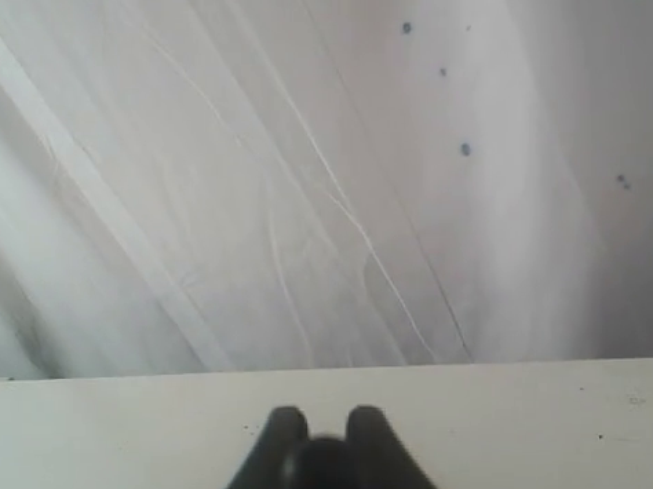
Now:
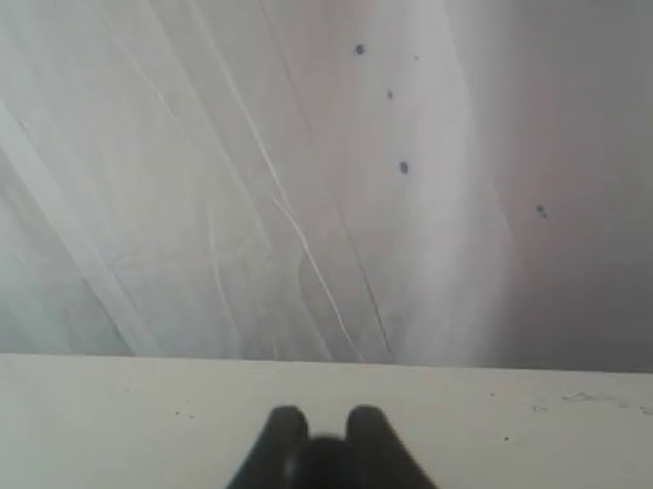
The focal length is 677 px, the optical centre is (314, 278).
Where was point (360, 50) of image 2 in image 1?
[407, 28]
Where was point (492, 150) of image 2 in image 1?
[560, 120]
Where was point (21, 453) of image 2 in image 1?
[100, 474]
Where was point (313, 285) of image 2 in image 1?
[380, 286]
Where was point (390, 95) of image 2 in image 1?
[444, 73]
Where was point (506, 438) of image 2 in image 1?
[601, 435]
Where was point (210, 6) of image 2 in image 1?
[252, 5]
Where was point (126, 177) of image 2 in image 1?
[186, 191]
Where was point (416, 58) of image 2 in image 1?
[468, 29]
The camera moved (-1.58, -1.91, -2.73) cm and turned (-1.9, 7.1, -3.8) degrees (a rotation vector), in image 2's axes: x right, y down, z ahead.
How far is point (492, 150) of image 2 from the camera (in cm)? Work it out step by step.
Match in image 1: (560, 120)
Lens distortion: small
Corrected for the turn = (560, 120) rotated by (1.9, -7.1, 3.8) degrees = (480, 116)
Shift in y = 116 - 150 = -34 px
Pixels from centre = 116 - 278 = -162 px
Depth = (focal length * move down - pixels from centre * move ahead) / shift = (677 * (-1.91) - (-162) * (-2.73)) / (-34) = (-1293.07 - 442.26) / (-34) = -1735.33 / (-34) = 51.0 cm
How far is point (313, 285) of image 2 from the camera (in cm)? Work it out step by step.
Match in image 1: (380, 286)
Lens distortion: small
Corrected for the turn = (380, 286) rotated by (1.9, -7.1, 3.8) degrees = (296, 265)
Shift in y = 265 - 285 = -20 px
Pixels from centre = 265 - 278 = -13 px
Depth = (focal length * move down - pixels from centre * move ahead) / shift = (677 * (-1.91) - (-13) * (-2.73)) / (-20) = (-1293.07 - 35.49) / (-20) = -1328.56 / (-20) = 66.4 cm
